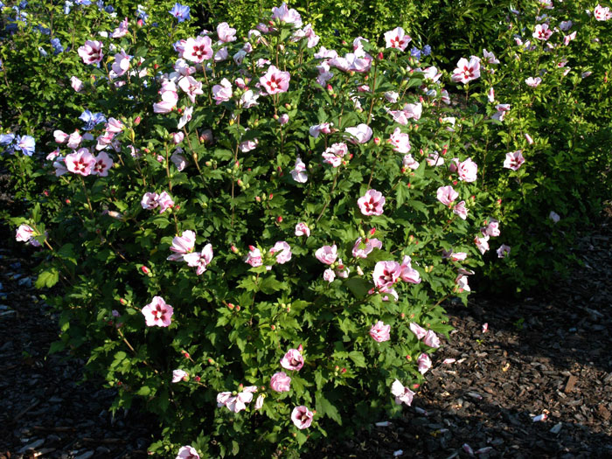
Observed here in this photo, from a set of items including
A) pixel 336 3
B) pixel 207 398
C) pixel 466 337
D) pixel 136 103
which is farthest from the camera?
pixel 336 3

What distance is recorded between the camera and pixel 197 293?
2.43 metres

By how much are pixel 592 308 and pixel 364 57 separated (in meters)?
2.75

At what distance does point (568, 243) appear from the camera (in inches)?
172

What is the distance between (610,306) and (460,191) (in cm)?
200

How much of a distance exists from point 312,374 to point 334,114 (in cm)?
119

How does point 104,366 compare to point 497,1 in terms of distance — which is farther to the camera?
point 497,1

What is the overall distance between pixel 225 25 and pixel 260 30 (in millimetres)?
187

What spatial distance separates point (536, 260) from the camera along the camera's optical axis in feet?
14.0

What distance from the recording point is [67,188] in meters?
3.01

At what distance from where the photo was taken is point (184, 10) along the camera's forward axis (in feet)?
13.1

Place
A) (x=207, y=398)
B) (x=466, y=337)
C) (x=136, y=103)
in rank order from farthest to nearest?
(x=466, y=337) > (x=136, y=103) > (x=207, y=398)

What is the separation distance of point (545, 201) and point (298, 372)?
2.61 metres

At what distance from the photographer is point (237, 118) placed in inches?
99.9

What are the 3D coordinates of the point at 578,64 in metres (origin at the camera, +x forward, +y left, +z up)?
(5.27, -2.42, 1.47)

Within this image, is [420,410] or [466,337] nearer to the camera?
[420,410]

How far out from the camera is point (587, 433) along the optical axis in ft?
10.5

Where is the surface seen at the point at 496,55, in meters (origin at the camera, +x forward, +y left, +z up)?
(7.80, -2.51, 2.29)

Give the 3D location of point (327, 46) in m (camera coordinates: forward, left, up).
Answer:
(6.23, -0.23, 1.92)

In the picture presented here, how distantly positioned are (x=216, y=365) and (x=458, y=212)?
133cm

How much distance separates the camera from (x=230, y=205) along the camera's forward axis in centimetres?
263

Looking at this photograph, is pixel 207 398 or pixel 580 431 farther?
pixel 580 431

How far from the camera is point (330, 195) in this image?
2564 millimetres
